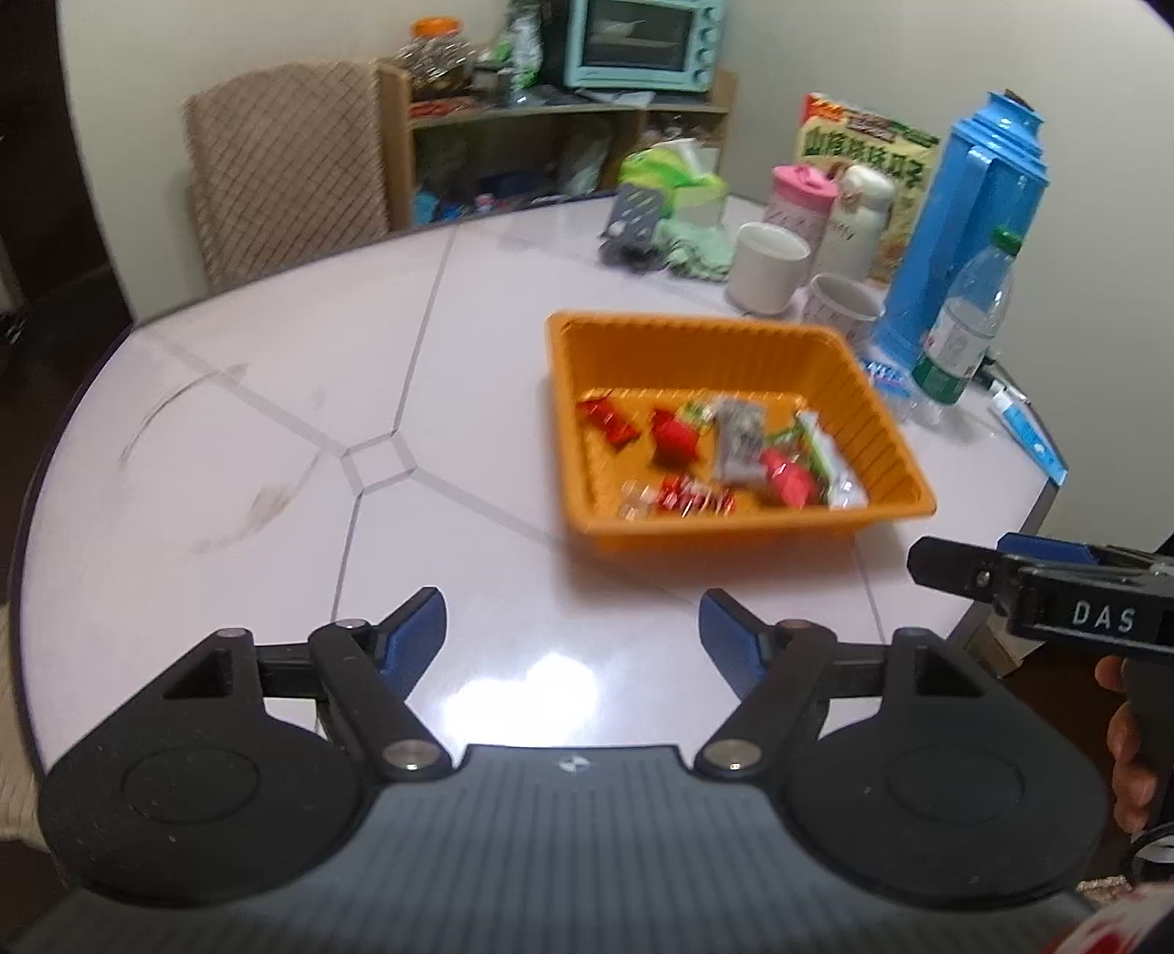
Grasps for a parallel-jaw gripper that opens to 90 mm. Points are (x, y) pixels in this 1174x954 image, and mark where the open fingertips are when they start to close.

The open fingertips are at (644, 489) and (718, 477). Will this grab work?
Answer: No

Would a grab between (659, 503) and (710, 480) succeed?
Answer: No

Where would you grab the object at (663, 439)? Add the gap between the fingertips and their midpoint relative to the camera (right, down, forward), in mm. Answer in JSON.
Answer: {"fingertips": [[629, 467], [701, 439]], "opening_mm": 71, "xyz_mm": [73, -9, 427]}

